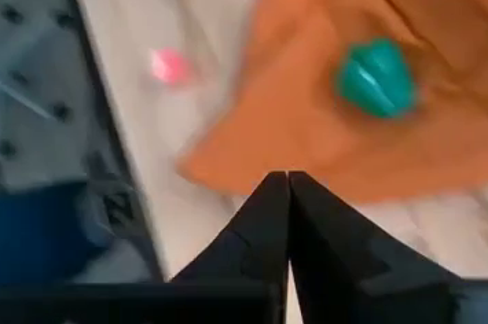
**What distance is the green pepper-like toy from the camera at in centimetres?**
29.0

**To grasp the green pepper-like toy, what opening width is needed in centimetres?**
4.7

